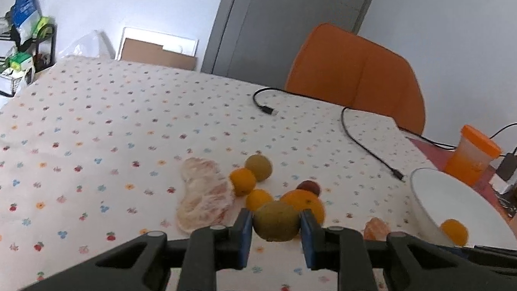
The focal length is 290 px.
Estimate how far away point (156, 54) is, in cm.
140.8
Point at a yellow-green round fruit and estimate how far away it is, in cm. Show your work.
Pixel: (275, 219)
Edges: (276, 201), (276, 241)
Span in the image = 241 - 201 = 40 px
Actual span ~ 2.0 cm
Depth = focal length * actual span / span in the image = 290 * 2.0 / 40 = 14.5 cm
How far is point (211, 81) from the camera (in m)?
0.463
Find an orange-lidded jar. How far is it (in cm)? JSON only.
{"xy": [475, 150], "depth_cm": 44.4}
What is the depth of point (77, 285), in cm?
5.4
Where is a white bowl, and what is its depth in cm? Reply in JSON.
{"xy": [439, 197], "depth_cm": 35.7}
